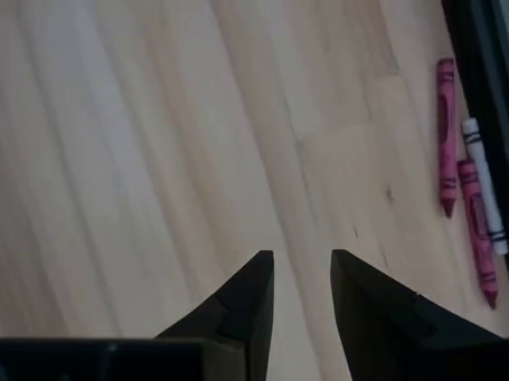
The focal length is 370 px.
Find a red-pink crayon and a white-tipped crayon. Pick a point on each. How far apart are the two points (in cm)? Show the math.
Red-pink crayon: at (465, 165), depth ≈ 21.1 cm
White-tipped crayon: at (471, 130), depth ≈ 21.0 cm
Offset across the image ≈ 2.1 cm
Depth offset = 21.1 − 21.0 = 0.1 cm
Distance = √(offset across the image² + depth offset²) = √(2.1² + 0.1²) = 2.1 cm
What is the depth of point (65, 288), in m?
0.174
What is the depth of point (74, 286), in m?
0.175
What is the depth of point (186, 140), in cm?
18.5
